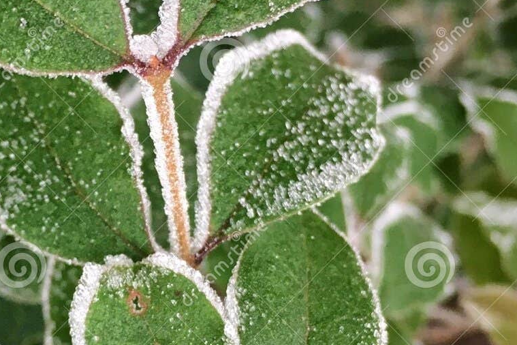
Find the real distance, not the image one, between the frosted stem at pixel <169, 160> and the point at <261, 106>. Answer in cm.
1.5
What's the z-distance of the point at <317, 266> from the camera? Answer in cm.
10.2
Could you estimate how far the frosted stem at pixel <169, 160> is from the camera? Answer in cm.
9.4
